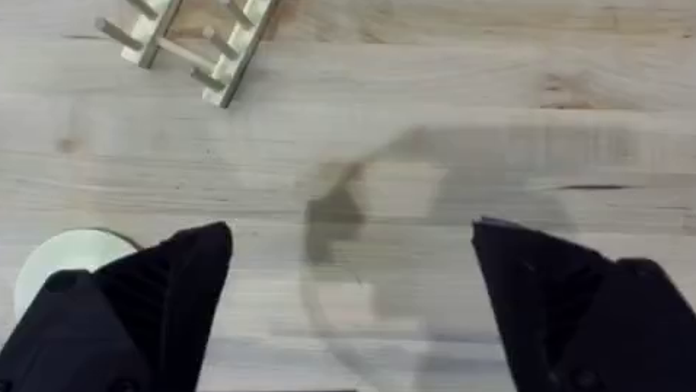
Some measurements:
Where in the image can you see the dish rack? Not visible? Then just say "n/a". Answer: (191, 26)
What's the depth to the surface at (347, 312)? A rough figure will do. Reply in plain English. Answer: Seen from the camera, the surface at (347, 312) lies at a depth of 16 inches.
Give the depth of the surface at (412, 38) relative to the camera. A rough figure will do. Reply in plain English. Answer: The surface at (412, 38) has a depth from the camera of 16 inches.
